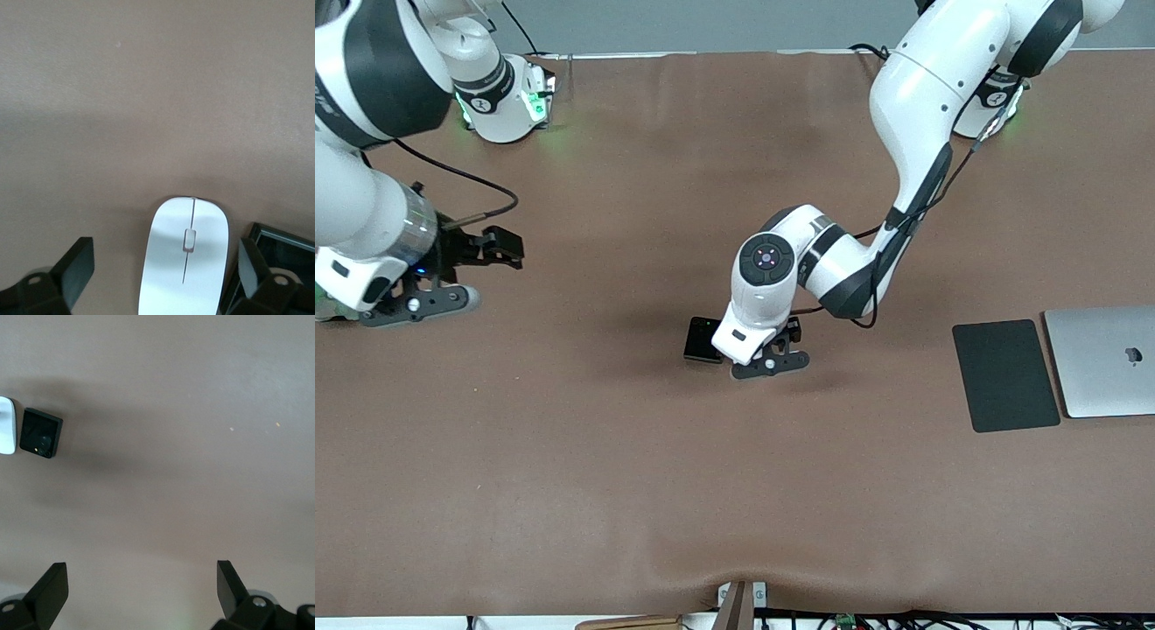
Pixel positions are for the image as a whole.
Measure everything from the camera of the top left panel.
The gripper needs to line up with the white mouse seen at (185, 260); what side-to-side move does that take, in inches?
right by 0.5 inches
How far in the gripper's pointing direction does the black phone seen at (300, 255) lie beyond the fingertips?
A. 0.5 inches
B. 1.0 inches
B.
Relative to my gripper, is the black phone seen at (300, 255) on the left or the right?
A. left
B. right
B.
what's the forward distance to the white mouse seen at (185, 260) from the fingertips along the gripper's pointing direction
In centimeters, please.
1.2 centimeters
